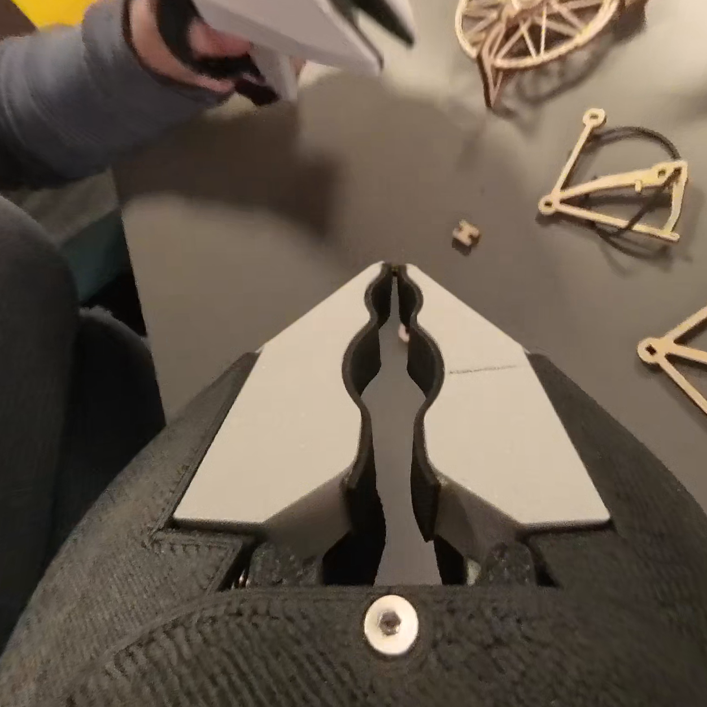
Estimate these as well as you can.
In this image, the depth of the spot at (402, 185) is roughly 205 millimetres.
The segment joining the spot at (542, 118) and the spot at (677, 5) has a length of 65 millimetres.
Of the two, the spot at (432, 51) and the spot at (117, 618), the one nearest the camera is the spot at (117, 618).
